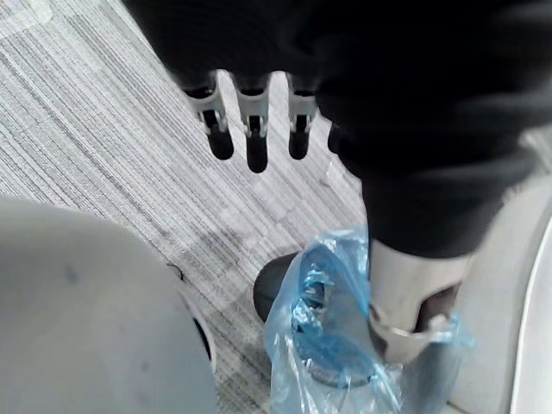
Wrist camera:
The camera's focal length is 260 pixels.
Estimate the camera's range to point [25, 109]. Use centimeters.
49.8 centimeters.
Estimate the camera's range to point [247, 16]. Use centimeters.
5.4 centimeters.
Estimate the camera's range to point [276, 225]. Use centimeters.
62.2 centimeters.
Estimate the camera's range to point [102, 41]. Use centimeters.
56.8 centimeters.
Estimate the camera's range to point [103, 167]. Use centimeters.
52.4 centimeters.
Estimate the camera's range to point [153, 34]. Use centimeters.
6.6 centimeters.
